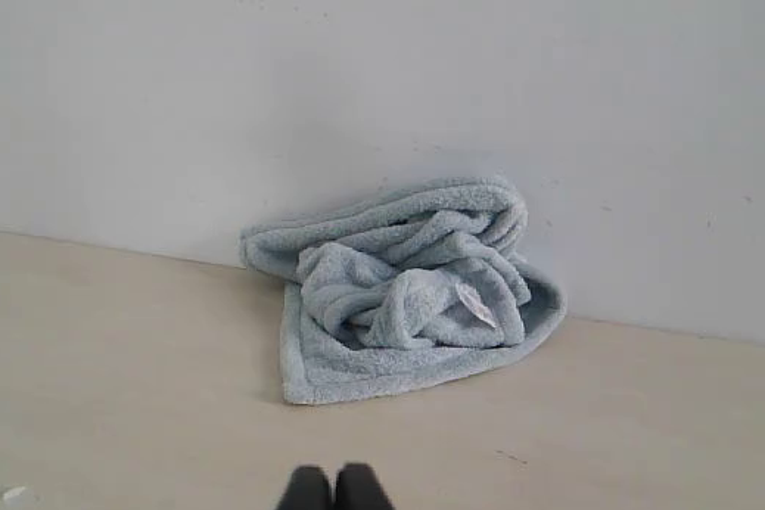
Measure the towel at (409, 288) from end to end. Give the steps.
True span ≈ 22.7 cm
Endpoints: (282, 322), (522, 259)
Span in the image = √((522 - 282)² + (322 - 259)²) = 248 px
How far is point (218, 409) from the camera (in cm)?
55.0
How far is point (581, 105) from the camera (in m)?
0.595
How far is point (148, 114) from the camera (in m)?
0.788
